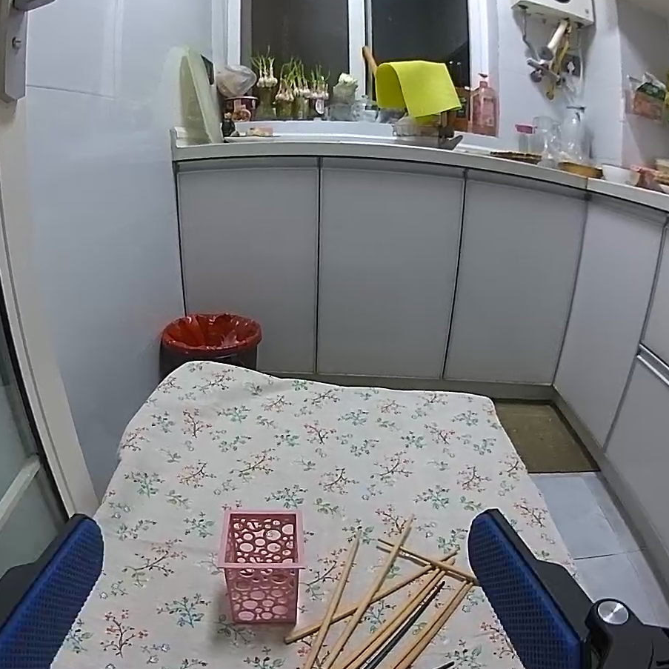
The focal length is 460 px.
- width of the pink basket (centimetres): 7
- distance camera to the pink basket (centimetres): 46
